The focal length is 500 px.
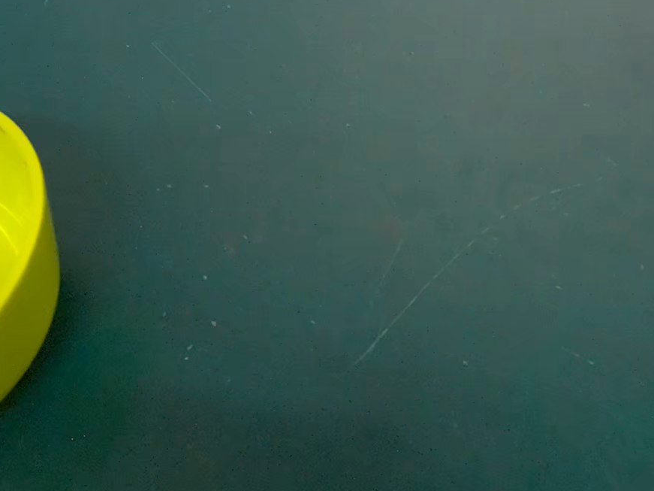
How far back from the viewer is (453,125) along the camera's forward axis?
232mm

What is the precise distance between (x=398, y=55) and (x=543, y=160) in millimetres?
91

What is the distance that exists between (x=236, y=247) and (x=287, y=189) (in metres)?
0.033

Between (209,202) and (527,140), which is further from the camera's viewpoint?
(527,140)

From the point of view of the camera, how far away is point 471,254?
19.2 cm

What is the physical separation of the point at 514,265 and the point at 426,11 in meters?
0.160

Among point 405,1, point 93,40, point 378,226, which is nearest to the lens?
point 378,226

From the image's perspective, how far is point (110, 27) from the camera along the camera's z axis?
271mm

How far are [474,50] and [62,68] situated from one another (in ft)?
0.680

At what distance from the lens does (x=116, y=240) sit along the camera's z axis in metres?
0.194

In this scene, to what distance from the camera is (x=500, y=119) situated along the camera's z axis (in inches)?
9.27

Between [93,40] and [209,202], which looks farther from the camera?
[93,40]

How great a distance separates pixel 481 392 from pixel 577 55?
19.0 cm

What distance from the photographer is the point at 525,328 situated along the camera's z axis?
0.175m

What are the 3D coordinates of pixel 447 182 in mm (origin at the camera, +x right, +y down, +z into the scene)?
(51, -25, 213)

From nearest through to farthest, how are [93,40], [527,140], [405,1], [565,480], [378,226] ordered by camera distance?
[565,480] → [378,226] → [527,140] → [93,40] → [405,1]

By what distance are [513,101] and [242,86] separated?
13.0 cm

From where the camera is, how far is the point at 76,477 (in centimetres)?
14.7

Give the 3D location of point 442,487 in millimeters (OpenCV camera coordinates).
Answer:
(34, 66, 146)

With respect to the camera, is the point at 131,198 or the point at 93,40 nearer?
the point at 131,198

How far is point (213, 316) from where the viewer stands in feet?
0.578

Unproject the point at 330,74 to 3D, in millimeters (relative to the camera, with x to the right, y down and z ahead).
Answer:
(2, -79, 252)

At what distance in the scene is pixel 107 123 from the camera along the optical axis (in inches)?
9.03
